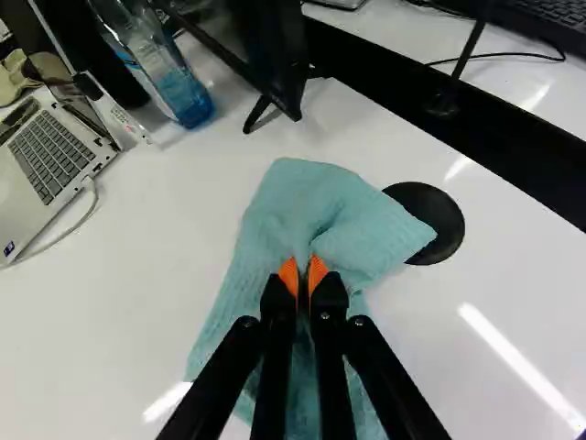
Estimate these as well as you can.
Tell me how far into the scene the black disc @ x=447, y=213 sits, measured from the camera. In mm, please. It's 213 mm away.
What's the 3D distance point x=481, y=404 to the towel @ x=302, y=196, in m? It comes to 0.222 m.
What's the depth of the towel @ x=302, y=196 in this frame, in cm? 23.5 cm or so.
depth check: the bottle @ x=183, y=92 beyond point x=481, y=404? yes
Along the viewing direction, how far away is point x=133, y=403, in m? 0.194 m, roughly.
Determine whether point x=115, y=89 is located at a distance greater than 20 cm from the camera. yes
